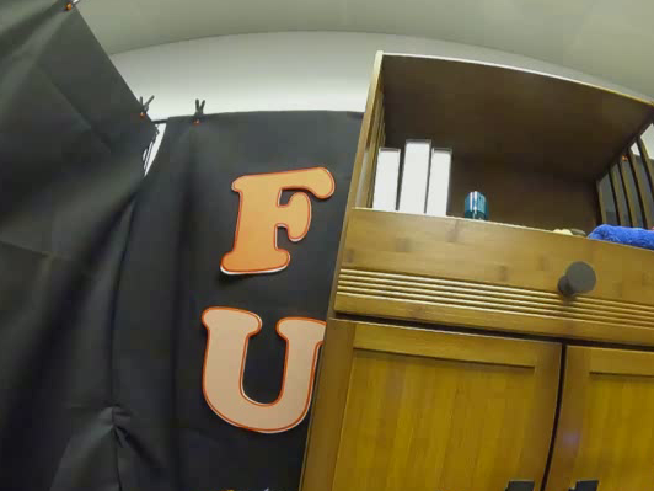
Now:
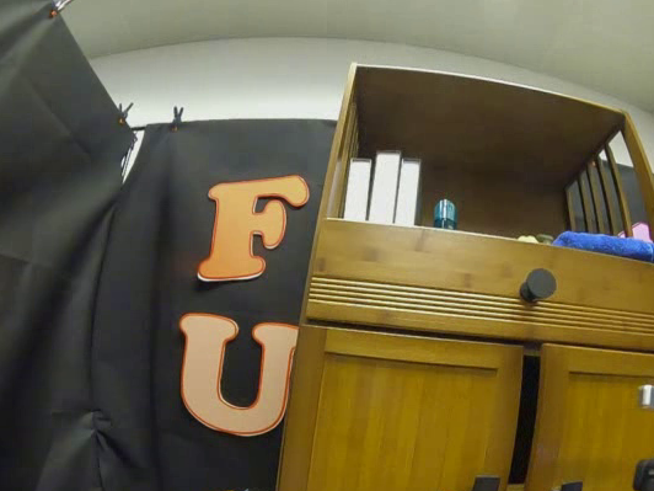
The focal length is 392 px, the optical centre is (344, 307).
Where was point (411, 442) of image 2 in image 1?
[442, 443]
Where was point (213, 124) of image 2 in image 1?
[236, 117]
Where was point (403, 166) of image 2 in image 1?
[434, 156]
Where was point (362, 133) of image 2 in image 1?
[389, 123]
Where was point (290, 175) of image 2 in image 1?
[315, 167]
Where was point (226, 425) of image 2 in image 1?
[249, 421]
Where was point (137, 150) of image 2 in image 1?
[158, 143]
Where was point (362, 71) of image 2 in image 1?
[388, 60]
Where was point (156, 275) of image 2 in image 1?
[178, 268]
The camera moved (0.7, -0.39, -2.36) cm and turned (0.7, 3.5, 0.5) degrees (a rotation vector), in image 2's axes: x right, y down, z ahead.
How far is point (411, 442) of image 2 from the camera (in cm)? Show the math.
In image 1: (442, 443)
Lens distortion: too large to triangulate
Depth by eye ≈ 43.2 cm
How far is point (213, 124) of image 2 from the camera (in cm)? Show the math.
In image 1: (236, 117)
Lens distortion: too large to triangulate
Depth by eye ≈ 107.7 cm
